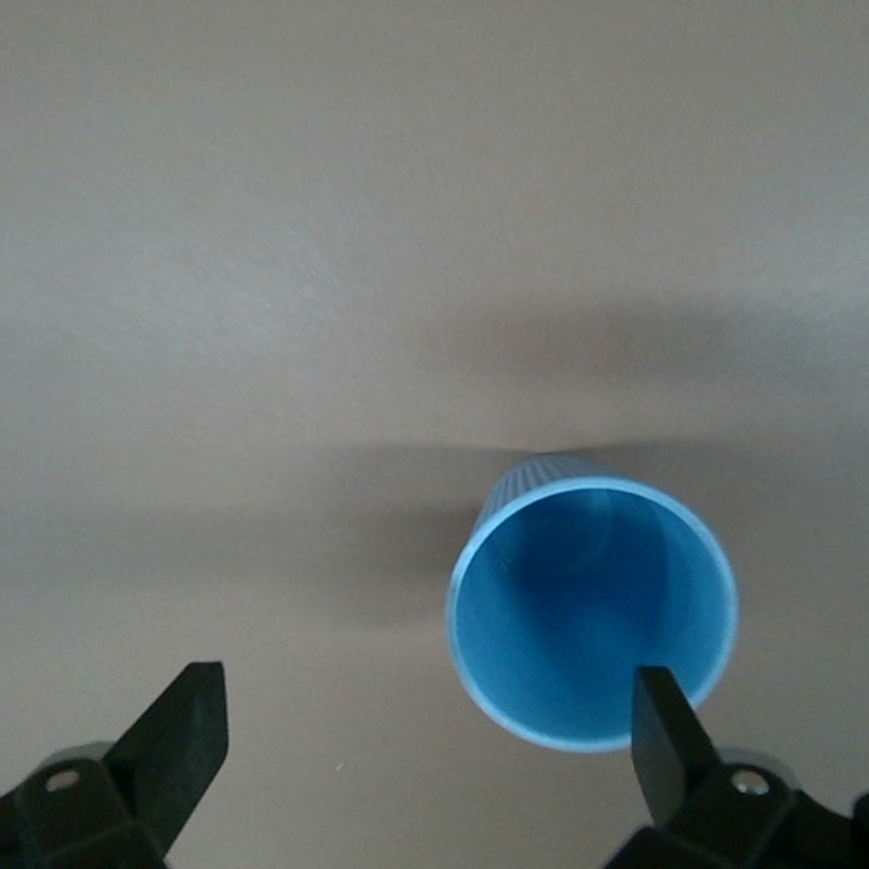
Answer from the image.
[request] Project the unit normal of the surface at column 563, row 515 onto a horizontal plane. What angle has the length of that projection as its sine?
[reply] 1 deg.
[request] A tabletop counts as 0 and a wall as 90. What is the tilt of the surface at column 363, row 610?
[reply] 0 deg.
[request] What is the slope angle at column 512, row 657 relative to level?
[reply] 84 deg.
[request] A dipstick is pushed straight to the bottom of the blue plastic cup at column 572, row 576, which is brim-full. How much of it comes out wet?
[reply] 11 cm.
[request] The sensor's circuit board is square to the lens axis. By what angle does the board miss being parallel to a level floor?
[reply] 10 deg.
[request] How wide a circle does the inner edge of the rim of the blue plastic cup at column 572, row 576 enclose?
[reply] 8 cm.
